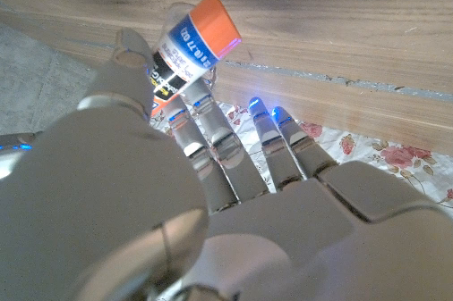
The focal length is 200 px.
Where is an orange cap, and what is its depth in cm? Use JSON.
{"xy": [213, 22], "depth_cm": 9.9}
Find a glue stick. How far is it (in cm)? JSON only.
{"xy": [197, 42], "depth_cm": 10.2}
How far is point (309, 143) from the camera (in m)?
0.12
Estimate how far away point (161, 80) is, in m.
0.11
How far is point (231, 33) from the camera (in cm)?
10.5
